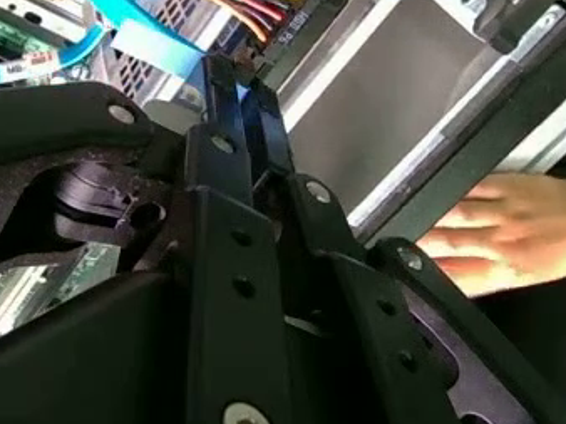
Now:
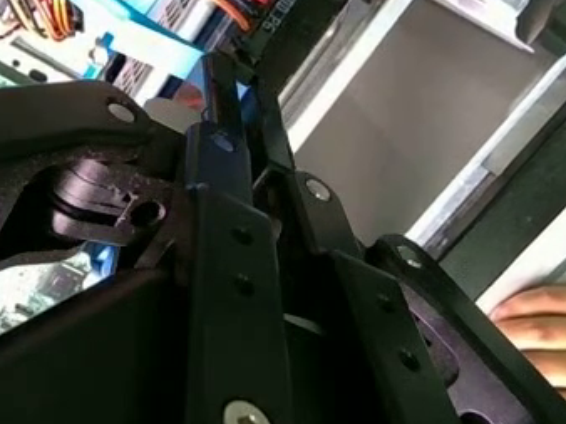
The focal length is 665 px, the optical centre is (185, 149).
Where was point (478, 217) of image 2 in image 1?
[435, 172]
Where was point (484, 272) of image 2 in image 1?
[437, 210]
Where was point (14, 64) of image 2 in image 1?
[11, 8]
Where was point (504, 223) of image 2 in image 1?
[455, 176]
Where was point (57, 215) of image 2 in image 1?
on the gripper
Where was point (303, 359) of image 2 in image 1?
on the gripper
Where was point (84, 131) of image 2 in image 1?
on the gripper
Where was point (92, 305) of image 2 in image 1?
on the gripper
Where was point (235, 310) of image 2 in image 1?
on the gripper
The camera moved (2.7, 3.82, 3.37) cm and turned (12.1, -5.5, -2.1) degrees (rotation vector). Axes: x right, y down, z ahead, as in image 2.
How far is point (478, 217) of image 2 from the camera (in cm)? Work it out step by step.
Match in image 1: (435, 172)
Lens distortion: small
Without the rotation = (435, 172) rotated by (-12.1, 5.5, 2.1) degrees = (517, 331)
Disparity in y = 331 - 217 = 114 px
Pixels from centre = 331 - 149 = 182 px
Depth = (focal length * move down - pixels from centre * move ahead) / disparity = (665 * 3.82 - 182 * 3.37) / 114 = (2540.3 - 613.34) / 114 = 1926.96 / 114 = 16.9 cm
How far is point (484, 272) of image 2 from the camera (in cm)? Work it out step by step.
Match in image 1: (437, 210)
Lens distortion: small
Without the rotation = (437, 210) rotated by (-12.1, 5.5, 2.1) degrees = (522, 374)
Disparity in y = 374 - 272 = 102 px
Pixels from centre = 374 - 149 = 225 px
Depth = (focal length * move down - pixels from centre * move ahead) / disparity = (665 * 3.82 - 225 * 3.37) / 102 = (2540.3 - 758.25) / 102 = 1782.05 / 102 = 17.5 cm
